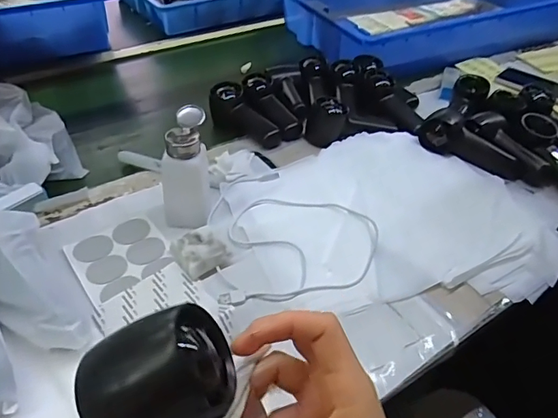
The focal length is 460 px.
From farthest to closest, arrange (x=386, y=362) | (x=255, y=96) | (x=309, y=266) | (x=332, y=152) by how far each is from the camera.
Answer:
(x=255, y=96) > (x=332, y=152) > (x=309, y=266) > (x=386, y=362)

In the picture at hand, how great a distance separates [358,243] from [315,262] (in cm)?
6.2

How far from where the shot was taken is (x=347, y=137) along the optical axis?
766mm

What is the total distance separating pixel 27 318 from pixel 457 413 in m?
0.56

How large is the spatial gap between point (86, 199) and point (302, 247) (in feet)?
1.02

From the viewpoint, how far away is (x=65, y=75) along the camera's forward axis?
103.9 centimetres

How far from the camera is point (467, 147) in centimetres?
73.0

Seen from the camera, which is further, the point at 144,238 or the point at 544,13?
the point at 544,13

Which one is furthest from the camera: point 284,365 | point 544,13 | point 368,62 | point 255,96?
point 544,13

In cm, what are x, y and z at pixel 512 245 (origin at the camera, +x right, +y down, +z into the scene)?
(29.3, 4.6, 58.6)

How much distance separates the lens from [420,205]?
0.65 meters

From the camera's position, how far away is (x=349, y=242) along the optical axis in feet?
1.92

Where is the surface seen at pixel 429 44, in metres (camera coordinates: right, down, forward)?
(0.328, -0.359, 1.015)

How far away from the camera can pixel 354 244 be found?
0.58 m

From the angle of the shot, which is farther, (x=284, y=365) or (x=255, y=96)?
(x=255, y=96)

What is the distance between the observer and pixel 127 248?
1.885 ft

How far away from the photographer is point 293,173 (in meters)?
0.70

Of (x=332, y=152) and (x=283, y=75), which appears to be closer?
(x=332, y=152)

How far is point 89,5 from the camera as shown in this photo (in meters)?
0.99

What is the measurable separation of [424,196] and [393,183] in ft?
0.16

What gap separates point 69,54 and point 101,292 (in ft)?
2.32

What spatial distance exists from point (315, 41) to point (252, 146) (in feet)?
1.64

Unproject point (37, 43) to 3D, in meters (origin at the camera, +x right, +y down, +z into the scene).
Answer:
(-0.506, -0.348, 0.963)
